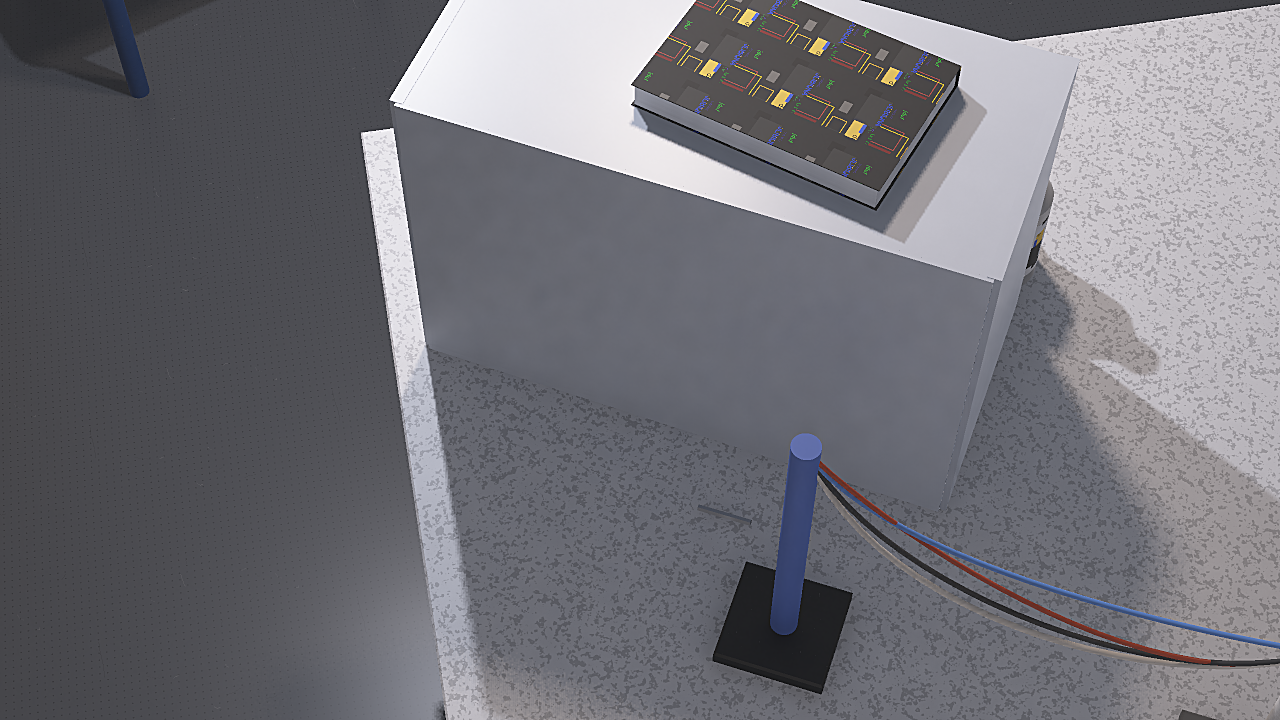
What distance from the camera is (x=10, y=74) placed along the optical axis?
292.5cm

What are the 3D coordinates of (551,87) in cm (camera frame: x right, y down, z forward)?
(-6.9, -21.2, 157.7)

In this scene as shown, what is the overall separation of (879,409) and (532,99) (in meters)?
0.377

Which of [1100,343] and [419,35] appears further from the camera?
[419,35]

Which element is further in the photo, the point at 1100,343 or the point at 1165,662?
the point at 1100,343

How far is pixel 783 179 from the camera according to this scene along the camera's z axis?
1525 mm

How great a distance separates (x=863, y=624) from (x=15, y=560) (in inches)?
48.58

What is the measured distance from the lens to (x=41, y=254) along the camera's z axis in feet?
8.985

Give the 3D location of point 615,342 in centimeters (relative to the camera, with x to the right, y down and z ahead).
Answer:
(-2.1, -1.5, 171.4)

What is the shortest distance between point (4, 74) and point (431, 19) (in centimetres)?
61.9

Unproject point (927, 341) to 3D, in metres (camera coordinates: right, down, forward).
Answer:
(0.220, -0.014, 1.554)

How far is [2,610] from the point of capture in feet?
7.979

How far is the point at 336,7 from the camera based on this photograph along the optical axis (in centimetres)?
300.1

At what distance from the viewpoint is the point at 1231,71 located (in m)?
2.029

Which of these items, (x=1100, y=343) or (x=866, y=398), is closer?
(x=866, y=398)

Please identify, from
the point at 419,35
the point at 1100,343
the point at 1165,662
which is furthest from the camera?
the point at 419,35

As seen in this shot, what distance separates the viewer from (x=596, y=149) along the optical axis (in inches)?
60.68

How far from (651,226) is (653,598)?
32.6 centimetres

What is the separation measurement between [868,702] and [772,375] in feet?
0.905

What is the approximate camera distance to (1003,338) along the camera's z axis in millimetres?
1810

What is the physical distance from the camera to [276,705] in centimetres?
236.2

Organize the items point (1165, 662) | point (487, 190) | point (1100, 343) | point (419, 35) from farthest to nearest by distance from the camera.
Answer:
point (419, 35), point (1100, 343), point (487, 190), point (1165, 662)

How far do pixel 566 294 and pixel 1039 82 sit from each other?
1.374 ft
